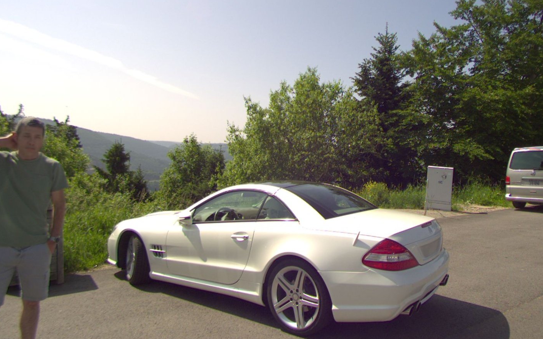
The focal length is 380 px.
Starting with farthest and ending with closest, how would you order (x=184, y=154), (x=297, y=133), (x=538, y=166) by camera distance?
(x=184, y=154) > (x=297, y=133) > (x=538, y=166)

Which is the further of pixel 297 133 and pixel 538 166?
pixel 297 133

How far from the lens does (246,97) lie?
17349mm

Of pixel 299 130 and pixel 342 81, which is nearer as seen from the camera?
pixel 299 130

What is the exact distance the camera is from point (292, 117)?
17615mm

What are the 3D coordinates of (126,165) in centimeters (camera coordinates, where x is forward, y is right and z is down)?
(3529, -1305, -33)

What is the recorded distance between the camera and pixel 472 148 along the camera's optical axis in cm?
1508

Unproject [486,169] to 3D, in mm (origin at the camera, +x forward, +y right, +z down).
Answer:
(17698, 10260, -8)

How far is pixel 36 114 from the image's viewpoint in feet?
9.03

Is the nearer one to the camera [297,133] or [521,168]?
[521,168]

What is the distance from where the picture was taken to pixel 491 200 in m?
13.1

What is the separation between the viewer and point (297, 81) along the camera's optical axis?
58.8ft

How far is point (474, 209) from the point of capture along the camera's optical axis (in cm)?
1164

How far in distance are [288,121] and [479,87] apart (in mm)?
7885

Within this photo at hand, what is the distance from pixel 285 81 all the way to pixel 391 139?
578cm

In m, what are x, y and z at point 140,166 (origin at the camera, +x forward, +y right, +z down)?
(35.51, -11.90, -0.22)

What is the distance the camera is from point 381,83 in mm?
19064

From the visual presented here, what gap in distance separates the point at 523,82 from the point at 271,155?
38.1 feet

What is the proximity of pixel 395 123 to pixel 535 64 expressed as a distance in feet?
21.0

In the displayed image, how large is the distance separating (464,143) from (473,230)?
27.1 feet

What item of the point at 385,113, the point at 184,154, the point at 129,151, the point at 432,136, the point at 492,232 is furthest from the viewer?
the point at 129,151

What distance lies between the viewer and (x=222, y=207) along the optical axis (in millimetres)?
4834

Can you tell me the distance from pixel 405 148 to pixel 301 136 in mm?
7097
